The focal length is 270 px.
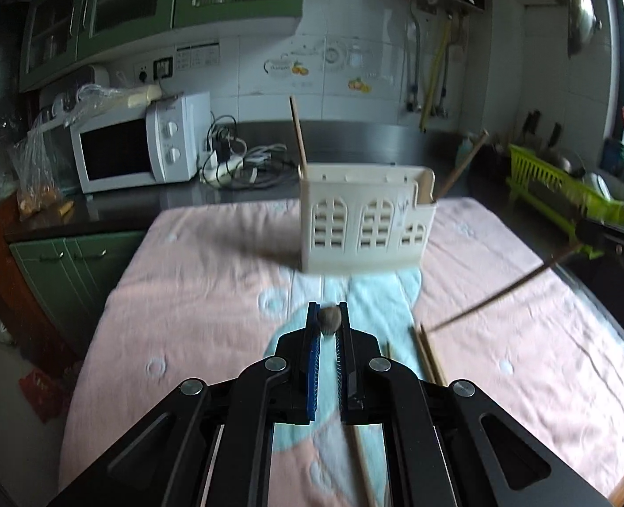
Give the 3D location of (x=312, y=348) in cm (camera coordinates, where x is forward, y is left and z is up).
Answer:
(8.8, 0.0, -3.2)

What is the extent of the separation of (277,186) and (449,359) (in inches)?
22.96

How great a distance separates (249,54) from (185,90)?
285 millimetres

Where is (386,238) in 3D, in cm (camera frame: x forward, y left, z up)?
(36.2, -10.1, 2.0)

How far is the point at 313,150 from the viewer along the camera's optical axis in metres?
1.032

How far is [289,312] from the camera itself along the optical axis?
12.94 inches

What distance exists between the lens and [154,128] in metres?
0.586

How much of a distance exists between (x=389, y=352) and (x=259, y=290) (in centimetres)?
18.3

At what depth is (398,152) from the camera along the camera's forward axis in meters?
1.087

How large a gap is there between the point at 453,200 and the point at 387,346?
506 millimetres

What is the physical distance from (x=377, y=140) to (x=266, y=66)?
1.805 feet

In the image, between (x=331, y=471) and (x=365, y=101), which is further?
(x=365, y=101)

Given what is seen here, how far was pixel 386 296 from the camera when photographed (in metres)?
0.352

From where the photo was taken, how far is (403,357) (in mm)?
274

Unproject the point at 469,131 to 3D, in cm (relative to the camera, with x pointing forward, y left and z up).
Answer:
(97.9, -69.7, 54.3)

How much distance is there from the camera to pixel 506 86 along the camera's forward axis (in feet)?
2.582

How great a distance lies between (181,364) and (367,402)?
257 mm

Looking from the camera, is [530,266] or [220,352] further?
[530,266]

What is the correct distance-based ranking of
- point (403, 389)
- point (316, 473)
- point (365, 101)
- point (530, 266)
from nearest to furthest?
point (403, 389) → point (316, 473) → point (530, 266) → point (365, 101)

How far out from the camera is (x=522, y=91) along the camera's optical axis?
30.76 inches

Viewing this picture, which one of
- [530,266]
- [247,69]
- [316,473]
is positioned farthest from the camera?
[247,69]

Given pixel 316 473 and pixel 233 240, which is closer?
pixel 316 473

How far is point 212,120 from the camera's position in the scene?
0.884 m
